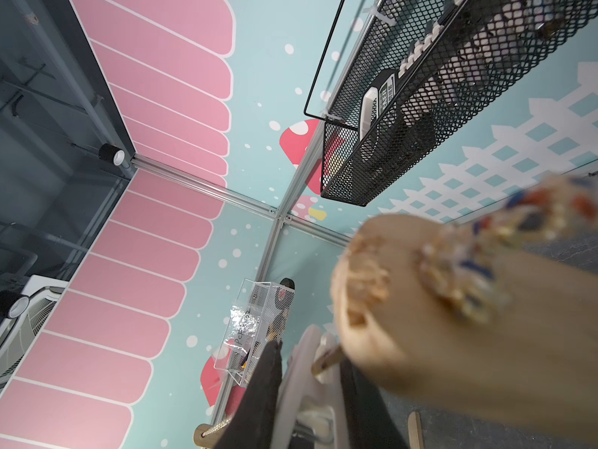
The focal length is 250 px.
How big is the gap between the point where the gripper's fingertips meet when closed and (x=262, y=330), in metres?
0.652

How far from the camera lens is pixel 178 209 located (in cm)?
88.0

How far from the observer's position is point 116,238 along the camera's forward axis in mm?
808

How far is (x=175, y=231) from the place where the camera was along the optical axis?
85.6cm

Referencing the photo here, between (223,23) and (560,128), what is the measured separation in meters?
0.587

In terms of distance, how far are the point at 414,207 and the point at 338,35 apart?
47.5 cm

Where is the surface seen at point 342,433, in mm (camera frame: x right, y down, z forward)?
(13, 56, 74)

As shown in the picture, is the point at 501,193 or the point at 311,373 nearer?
the point at 311,373

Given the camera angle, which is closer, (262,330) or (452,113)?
(452,113)

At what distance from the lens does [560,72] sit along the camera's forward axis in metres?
0.335

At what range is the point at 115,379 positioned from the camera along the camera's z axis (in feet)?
2.321

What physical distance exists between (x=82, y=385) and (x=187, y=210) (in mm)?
515

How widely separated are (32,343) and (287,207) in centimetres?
76.4

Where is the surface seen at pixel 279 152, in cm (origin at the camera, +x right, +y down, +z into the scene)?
(-5.2, -18.0, 66.2)

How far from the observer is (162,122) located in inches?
27.33

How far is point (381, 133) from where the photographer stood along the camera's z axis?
0.310 metres

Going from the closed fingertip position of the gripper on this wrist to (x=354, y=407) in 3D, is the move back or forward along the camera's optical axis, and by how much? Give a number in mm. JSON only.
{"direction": "back", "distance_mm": 31}

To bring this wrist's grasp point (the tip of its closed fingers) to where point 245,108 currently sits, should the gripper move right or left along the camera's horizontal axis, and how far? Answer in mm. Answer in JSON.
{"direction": "left", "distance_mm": 126}

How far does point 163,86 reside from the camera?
58.5 cm

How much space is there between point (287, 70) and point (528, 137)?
0.447 m

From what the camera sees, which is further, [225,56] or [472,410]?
[225,56]

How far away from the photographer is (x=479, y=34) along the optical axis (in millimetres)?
209

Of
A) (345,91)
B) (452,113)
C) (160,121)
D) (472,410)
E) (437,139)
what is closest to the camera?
(472,410)

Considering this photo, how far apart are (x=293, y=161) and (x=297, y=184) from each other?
59 millimetres

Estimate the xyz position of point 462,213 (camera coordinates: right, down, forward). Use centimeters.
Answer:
(43.7, -2.7, 65.4)

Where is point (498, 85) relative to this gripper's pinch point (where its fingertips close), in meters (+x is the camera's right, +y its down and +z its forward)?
(0.166, -0.159, 0.109)

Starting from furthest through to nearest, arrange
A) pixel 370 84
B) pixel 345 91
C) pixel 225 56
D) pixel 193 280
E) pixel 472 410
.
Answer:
pixel 193 280 > pixel 225 56 > pixel 345 91 > pixel 370 84 > pixel 472 410
